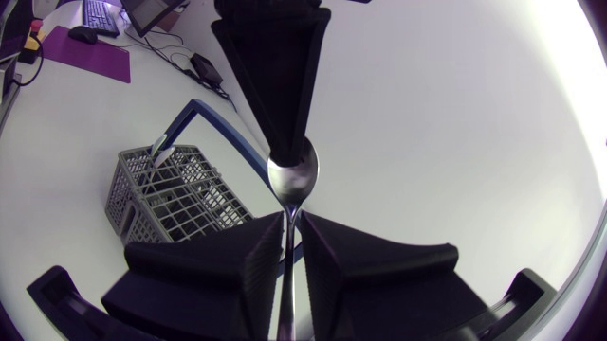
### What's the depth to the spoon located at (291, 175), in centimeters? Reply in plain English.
The estimated depth of the spoon located at (291, 175) from the camera is 11.9cm.

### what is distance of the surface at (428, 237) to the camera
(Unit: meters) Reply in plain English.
From the viewpoint of this photo, the surface at (428, 237) is 0.585m away.

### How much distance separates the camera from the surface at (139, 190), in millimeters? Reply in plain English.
From the lens, the surface at (139, 190) is about 179mm away.

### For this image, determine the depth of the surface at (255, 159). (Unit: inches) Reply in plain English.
The estimated depth of the surface at (255, 159) from the camera is 8.4in.

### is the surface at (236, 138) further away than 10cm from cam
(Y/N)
Y

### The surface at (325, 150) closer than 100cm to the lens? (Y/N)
Y

